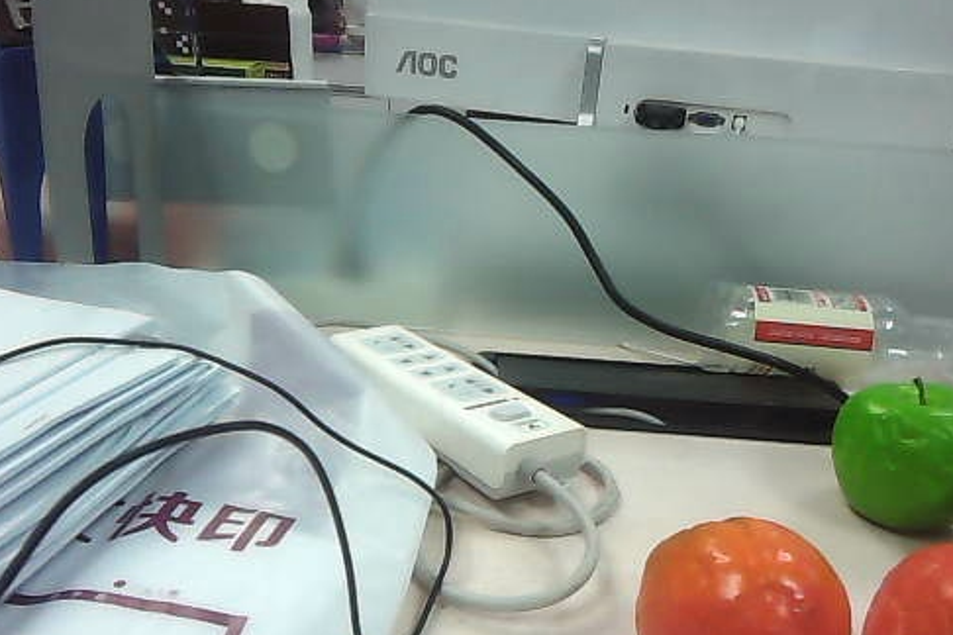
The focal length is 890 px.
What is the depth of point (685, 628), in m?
0.313
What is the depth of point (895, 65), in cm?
73.5
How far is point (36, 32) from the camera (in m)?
0.474
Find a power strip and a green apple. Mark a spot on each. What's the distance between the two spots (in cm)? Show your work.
Power strip: pixel (487, 430), depth ≈ 45.7 cm
Green apple: pixel (914, 443), depth ≈ 44.4 cm
Gap across the image ≈ 21.2 cm
Depth gap = 45.7 - 44.4 = 1.3 cm
Distance = √(gap across the image² + depth gap²) = √(21.2² + 1.3²) = 21.2 cm
